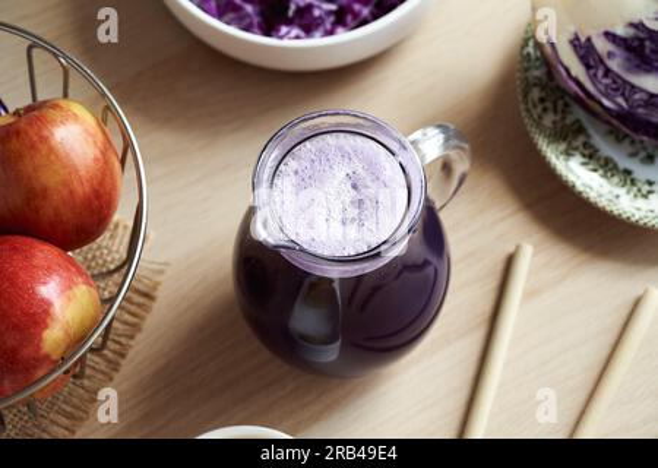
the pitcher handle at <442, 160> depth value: 87.4 centimetres.
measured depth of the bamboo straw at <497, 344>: 90.9 centimetres.
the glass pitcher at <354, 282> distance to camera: 79.5 centimetres.
